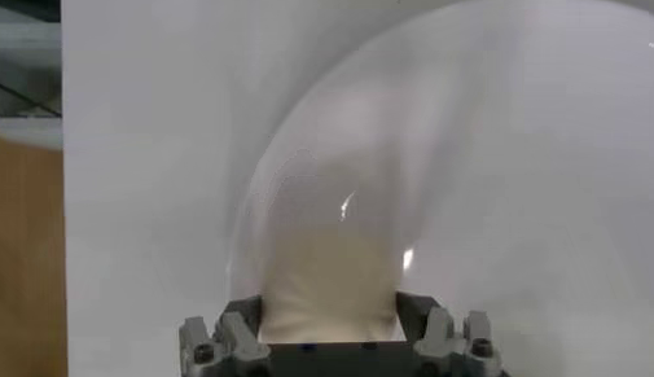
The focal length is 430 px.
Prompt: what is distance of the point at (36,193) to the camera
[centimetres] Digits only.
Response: 103.8

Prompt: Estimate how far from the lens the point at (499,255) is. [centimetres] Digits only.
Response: 25.0

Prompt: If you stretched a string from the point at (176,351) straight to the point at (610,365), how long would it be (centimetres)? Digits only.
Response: 26.3

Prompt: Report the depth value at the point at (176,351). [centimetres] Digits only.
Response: 25.9

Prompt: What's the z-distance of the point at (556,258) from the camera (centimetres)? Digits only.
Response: 24.9

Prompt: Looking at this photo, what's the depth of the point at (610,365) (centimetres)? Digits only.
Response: 24.7

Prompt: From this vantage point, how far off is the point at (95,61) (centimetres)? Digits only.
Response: 26.2

